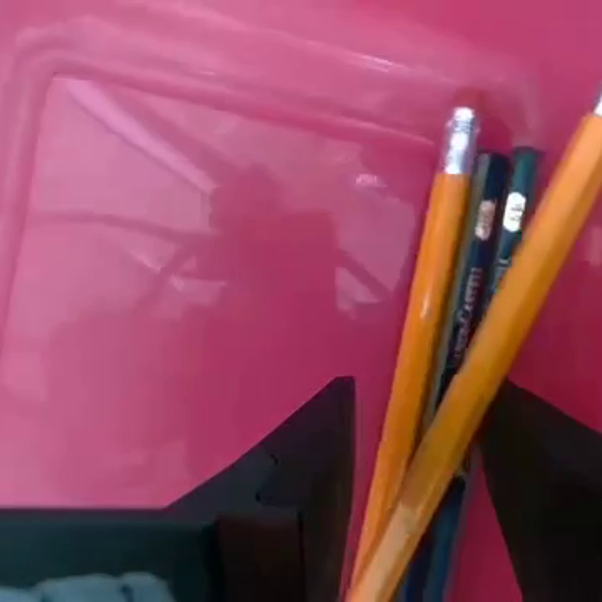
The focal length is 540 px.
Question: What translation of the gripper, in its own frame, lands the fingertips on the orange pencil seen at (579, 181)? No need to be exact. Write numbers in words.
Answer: right by two centimetres, up by four centimetres and back by one centimetre

